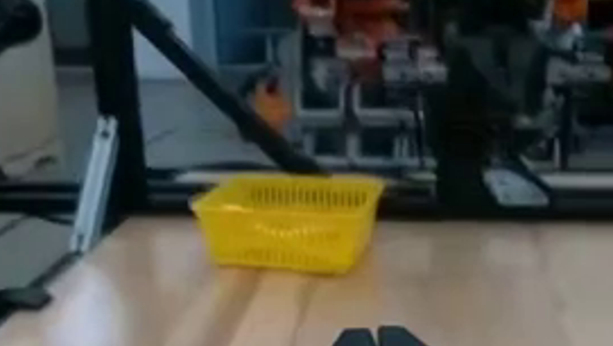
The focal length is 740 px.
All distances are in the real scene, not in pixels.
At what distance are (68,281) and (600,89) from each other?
46.8 cm

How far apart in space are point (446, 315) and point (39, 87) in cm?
407.2

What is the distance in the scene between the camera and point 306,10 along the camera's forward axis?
2.57 meters

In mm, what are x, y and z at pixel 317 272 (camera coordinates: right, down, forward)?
(10, 87, 627)

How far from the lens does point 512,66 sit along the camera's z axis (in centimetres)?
54.2

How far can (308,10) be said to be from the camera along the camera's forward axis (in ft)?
8.44

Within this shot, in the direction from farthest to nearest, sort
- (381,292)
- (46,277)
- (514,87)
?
(46,277) → (381,292) → (514,87)

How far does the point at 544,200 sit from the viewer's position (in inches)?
29.27

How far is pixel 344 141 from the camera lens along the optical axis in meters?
2.44

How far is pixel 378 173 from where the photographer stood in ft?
2.96

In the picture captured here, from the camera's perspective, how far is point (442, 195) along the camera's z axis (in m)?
0.76

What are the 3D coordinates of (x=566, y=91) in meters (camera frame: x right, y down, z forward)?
(0.207, -0.064, 0.586)

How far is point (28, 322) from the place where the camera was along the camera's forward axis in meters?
0.55

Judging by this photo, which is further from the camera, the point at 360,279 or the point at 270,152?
the point at 270,152

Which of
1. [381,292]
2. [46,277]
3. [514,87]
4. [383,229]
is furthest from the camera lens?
[383,229]

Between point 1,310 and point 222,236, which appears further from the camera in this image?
point 222,236

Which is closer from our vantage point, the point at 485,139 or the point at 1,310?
the point at 1,310

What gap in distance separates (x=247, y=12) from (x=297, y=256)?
14.723 ft

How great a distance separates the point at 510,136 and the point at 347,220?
239 millimetres

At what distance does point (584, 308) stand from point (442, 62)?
0.715 ft

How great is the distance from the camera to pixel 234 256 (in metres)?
0.64

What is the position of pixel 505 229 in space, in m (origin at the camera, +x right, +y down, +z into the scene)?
(0.199, 0.057, 0.726)

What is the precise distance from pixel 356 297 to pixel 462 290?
0.09 meters
